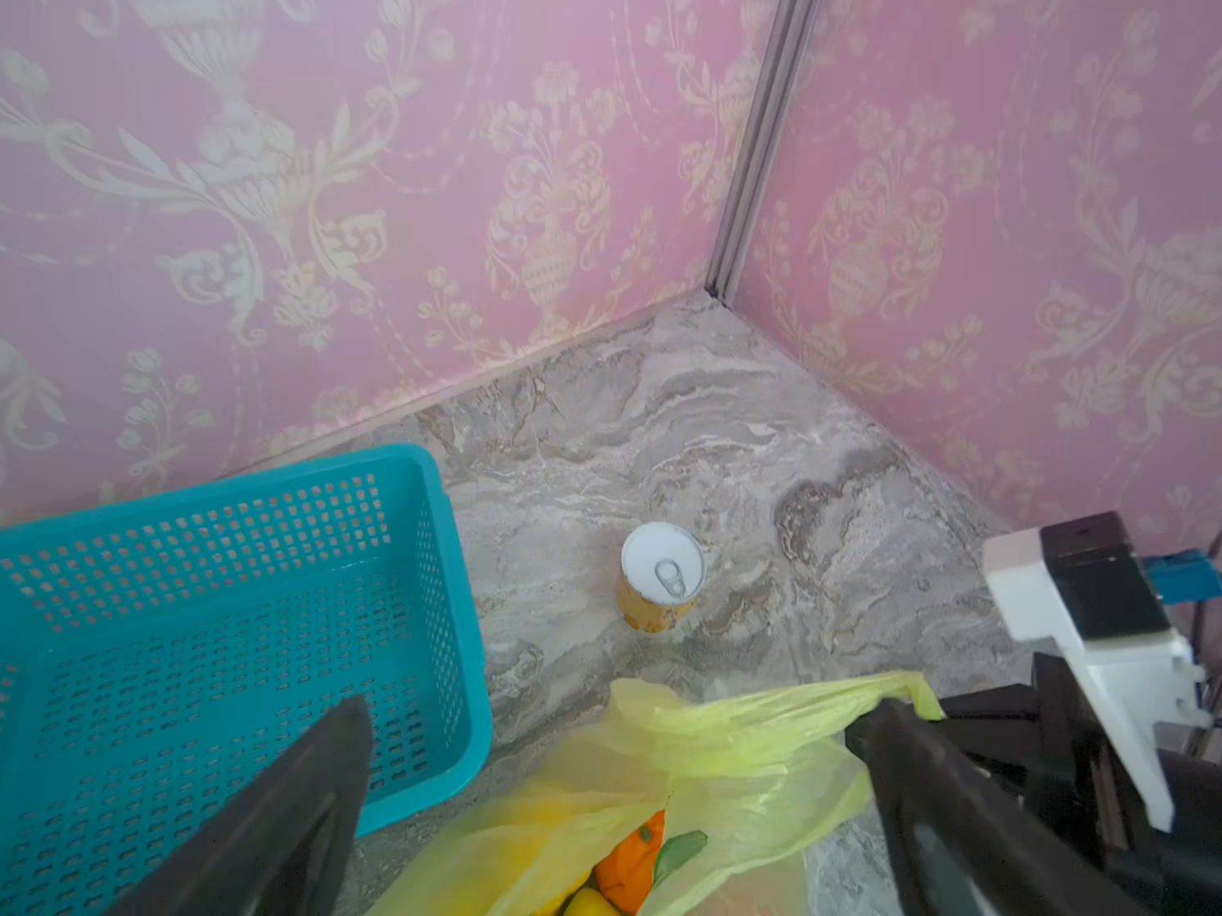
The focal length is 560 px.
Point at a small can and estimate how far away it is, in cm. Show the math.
Position in the image: (664, 557)
Endpoints: (620, 572), (702, 584)
Size in the image = √((702 − 620)² + (584 − 572)²) = 83 px
True size ≈ 7.2 cm
Distance = focal length × true size ÷ size in the image = 560 × 7.2 ÷ 83 = 48.6 cm
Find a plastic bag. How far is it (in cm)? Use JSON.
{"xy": [752, 774], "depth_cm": 24.0}
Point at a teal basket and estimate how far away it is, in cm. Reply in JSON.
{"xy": [83, 667], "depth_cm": 43.3}
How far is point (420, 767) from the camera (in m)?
0.417
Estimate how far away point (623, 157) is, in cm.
65.9
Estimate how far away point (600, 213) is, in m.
0.690
